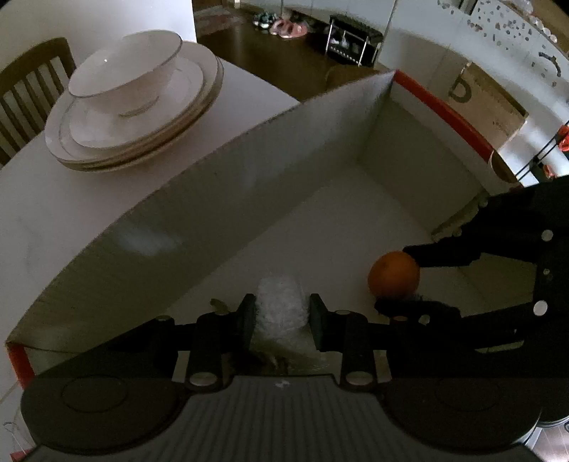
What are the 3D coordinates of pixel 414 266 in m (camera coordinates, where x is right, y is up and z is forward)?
(0.086, -0.019, 0.156)

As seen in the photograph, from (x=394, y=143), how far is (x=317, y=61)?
1.804m

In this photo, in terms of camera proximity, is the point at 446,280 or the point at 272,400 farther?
the point at 446,280

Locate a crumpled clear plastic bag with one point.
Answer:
[281, 302]

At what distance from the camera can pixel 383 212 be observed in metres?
0.223

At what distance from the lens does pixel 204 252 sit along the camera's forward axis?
0.158 m

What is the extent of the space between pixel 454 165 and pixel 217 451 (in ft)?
0.654

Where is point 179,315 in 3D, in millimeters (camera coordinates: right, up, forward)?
(-73, -57, 176)

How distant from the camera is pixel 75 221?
19.9cm

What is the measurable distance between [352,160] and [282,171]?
0.323 feet

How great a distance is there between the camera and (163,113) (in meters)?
0.214

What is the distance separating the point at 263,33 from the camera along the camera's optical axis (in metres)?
1.713

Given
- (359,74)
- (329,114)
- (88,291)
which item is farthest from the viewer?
(359,74)

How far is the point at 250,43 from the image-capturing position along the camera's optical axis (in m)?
1.630

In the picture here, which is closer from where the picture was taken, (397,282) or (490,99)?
(397,282)

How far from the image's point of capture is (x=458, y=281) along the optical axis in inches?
7.92

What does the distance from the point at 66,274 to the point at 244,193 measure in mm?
98

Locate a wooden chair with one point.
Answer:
(28, 92)

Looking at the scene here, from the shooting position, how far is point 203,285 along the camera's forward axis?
0.186 m
